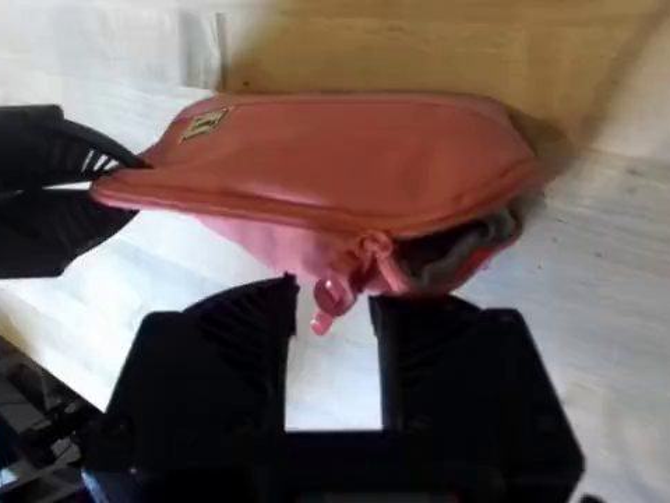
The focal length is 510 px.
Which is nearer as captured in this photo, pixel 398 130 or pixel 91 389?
pixel 398 130

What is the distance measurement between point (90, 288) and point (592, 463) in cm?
44.9

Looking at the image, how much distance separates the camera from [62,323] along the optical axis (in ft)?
1.838

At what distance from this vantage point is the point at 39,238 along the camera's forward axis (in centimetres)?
26.4

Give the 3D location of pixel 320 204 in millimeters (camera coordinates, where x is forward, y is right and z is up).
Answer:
(216, -6, 20)

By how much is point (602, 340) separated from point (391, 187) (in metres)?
0.120

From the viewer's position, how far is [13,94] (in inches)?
19.10

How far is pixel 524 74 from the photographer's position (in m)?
0.220

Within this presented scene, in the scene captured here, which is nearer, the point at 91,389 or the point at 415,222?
the point at 415,222

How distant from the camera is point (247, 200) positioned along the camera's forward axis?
221 millimetres

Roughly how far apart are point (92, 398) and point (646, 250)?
1.833 ft

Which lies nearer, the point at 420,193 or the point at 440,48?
the point at 420,193

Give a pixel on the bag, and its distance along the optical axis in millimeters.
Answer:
(335, 147), 223 millimeters

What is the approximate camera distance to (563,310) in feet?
0.786

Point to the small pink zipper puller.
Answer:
[331,292]

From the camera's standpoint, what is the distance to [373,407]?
327 millimetres

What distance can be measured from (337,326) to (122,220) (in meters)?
0.143

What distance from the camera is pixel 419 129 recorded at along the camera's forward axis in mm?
220

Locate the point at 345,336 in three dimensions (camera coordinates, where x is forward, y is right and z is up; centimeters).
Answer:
(32.4, 0.6, -5.3)
